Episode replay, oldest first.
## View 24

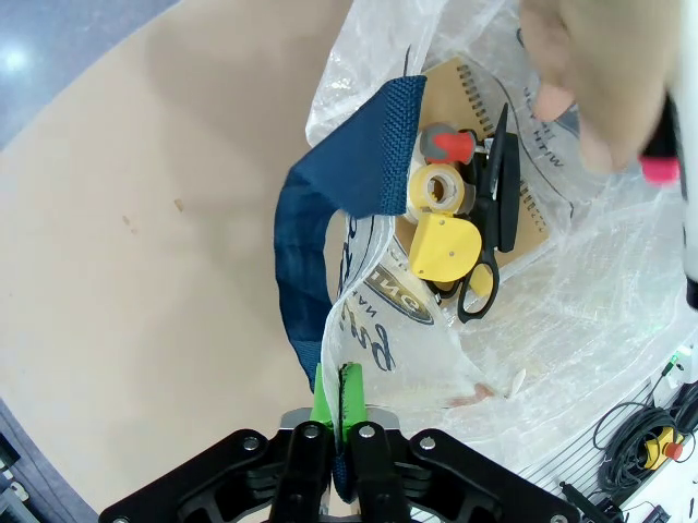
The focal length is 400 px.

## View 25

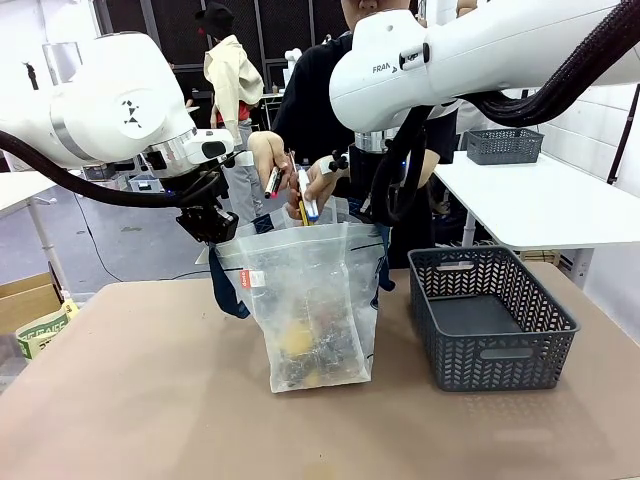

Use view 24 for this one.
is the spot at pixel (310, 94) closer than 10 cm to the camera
No.
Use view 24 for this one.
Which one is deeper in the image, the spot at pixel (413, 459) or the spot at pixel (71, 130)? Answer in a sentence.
Of the spot at pixel (71, 130) and the spot at pixel (413, 459), the one sitting further away is the spot at pixel (71, 130).
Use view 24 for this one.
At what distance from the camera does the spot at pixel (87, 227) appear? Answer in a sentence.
From where the picture was taken, the spot at pixel (87, 227) is about 33 cm away.
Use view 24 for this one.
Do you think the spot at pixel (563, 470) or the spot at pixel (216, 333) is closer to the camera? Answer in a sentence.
Of the two, the spot at pixel (563, 470) and the spot at pixel (216, 333), the one nearest the camera is the spot at pixel (216, 333).
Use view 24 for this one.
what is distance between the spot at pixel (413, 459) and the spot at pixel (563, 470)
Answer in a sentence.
A string stretched from the spot at pixel (413, 459) to the spot at pixel (563, 470) would measure 61 cm.
